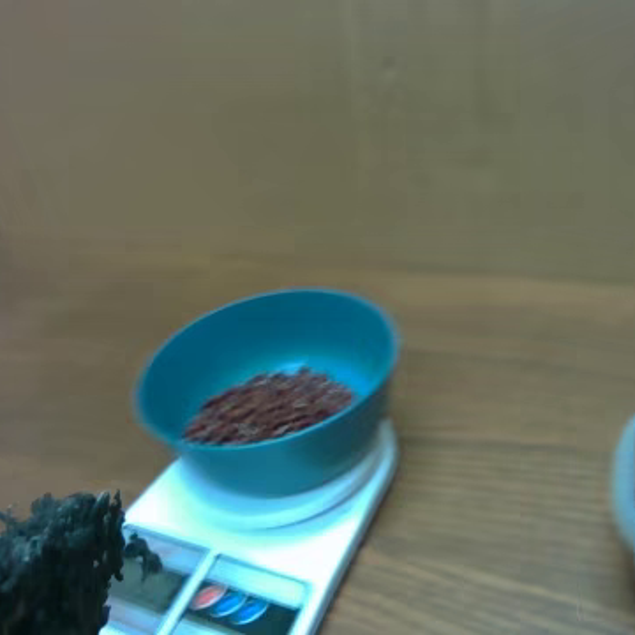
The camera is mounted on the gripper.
How far to the side of the end effector does the white scale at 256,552 lie?
That's 88 millimetres to the left.

What's the horizontal offset of the blue bowl at 320,328 from the tool tip in this view?
66 millimetres to the left, roughly.

Going 100 millimetres along the direction the fingers point: short of the white scale still? (Y/N)
Y

What's the approach-axis offset to the blue bowl at 320,328 from the fingertips?
325 millimetres along the approach axis.

Using the camera on the wrist, should the hand be nudged up or down to point right at the white scale?
Should be down.

